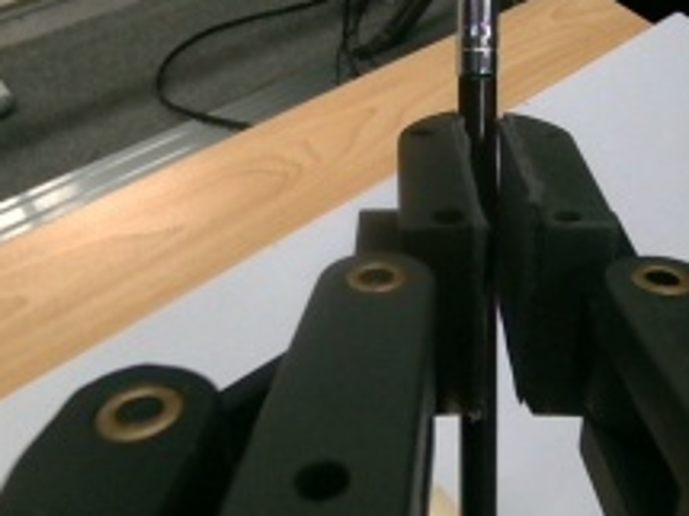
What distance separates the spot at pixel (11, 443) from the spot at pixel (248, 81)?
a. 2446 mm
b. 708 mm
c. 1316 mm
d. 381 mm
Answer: c
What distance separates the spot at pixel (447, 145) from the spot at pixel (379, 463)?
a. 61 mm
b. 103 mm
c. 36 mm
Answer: a
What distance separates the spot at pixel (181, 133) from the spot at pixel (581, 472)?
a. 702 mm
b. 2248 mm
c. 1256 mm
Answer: c
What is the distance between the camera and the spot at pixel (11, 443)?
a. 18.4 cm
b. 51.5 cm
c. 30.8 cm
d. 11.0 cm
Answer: c
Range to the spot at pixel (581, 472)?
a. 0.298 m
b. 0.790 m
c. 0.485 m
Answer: a
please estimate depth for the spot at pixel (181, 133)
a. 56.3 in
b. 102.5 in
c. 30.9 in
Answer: a
